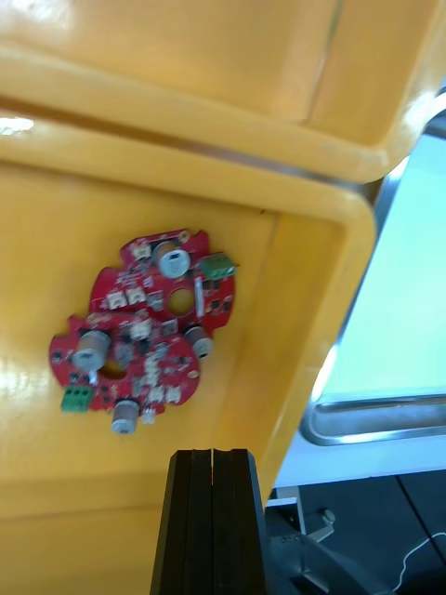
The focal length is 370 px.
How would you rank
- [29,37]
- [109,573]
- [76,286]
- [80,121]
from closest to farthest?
[80,121] < [29,37] < [76,286] < [109,573]

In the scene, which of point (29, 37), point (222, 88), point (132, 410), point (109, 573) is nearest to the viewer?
point (29, 37)

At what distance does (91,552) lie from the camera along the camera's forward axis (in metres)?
0.270

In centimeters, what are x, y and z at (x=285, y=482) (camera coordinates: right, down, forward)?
(6.7, 18.3, 34.1)

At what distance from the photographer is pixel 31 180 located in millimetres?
180

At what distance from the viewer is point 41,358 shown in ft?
0.729

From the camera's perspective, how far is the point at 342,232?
170 mm

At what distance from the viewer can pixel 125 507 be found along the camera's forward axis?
299 millimetres

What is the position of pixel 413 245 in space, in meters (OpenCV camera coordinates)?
(0.146, -0.031, 0.265)

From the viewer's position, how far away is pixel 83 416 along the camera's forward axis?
0.818 ft

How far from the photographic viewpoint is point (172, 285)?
214 millimetres

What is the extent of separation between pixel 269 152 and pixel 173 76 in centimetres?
7.5

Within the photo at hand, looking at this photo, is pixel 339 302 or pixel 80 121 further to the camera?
pixel 339 302

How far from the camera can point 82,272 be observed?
0.207 m

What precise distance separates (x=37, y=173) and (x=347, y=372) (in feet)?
0.868

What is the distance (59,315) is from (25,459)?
4.62 inches

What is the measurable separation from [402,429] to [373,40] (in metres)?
0.299

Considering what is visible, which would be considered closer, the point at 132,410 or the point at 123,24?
the point at 123,24

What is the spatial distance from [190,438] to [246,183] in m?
0.215

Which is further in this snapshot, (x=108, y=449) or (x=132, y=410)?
(x=108, y=449)

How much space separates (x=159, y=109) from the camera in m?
0.128

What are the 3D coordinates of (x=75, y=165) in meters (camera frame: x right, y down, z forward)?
(-0.049, -0.043, 0.128)

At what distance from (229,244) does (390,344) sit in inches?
6.86
